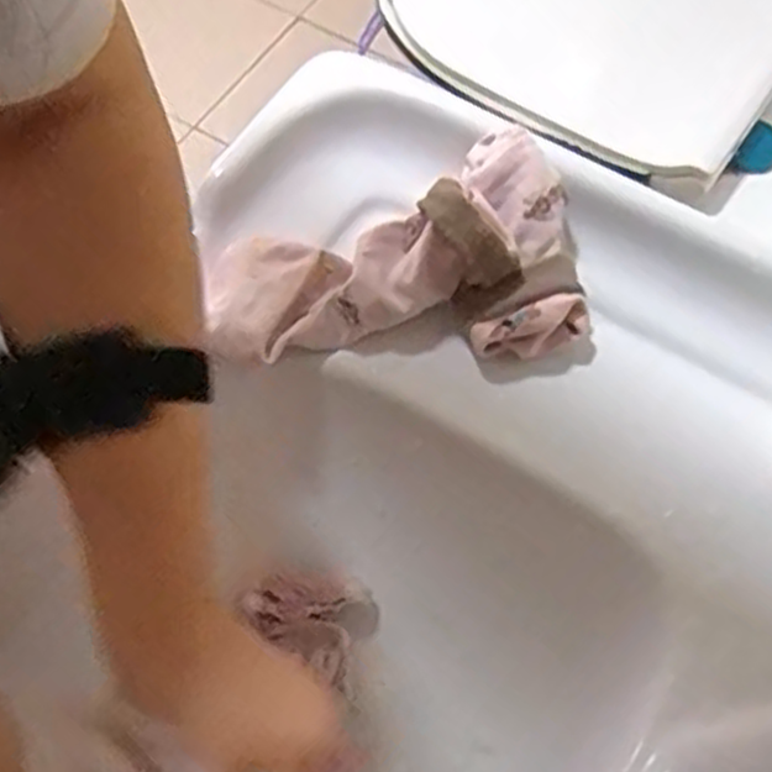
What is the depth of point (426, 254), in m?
0.455
